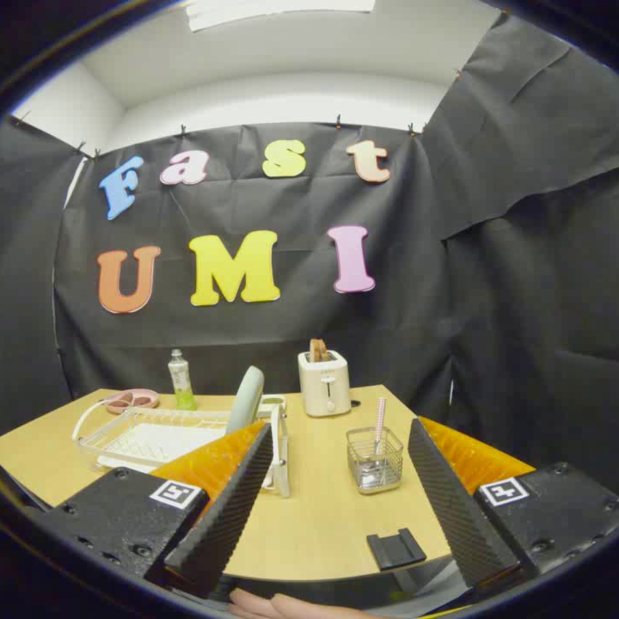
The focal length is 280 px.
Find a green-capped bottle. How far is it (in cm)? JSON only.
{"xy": [180, 381], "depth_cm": 70.6}
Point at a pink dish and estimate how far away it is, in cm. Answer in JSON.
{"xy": [131, 401], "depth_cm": 68.3}
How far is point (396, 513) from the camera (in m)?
0.289
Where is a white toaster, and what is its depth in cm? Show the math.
Pixel: (324, 383)
Edges: (300, 385), (348, 381)
Size in the image = √((348 - 300)² + (385 - 381)²) = 48 px
Physical size ≈ 12.7 cm
Depth = focal length · physical size / size in the image = 280 · 12.7 / 48 = 74.1 cm
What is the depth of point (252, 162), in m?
1.001
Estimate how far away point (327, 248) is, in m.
1.068
